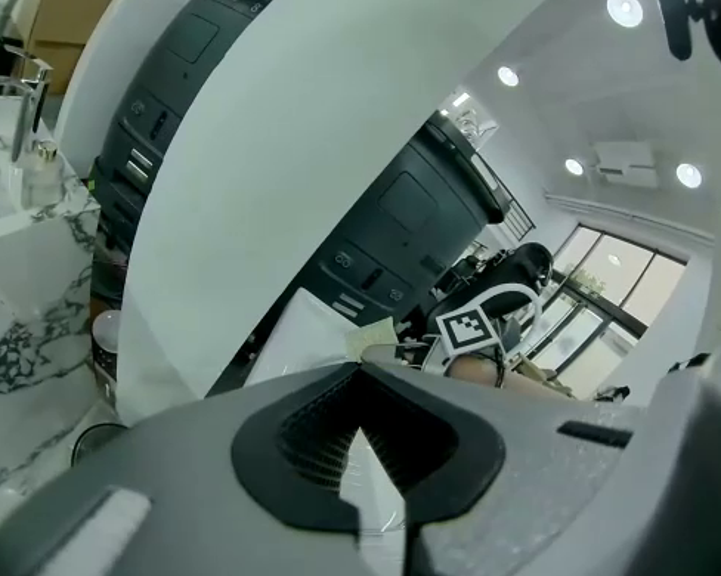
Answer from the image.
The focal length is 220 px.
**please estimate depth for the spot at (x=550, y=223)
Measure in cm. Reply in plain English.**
The spot at (x=550, y=223) appears at a camera distance of 497.5 cm.

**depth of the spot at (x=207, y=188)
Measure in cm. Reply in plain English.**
The distance between the lens and the spot at (x=207, y=188) is 20.8 cm.

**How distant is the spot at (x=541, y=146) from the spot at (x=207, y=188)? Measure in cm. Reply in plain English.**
Straight-line distance, the spot at (x=207, y=188) to the spot at (x=541, y=146): 694.1 cm.

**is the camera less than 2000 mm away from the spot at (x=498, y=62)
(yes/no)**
No.

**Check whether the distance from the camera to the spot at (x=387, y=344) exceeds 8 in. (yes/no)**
Yes.

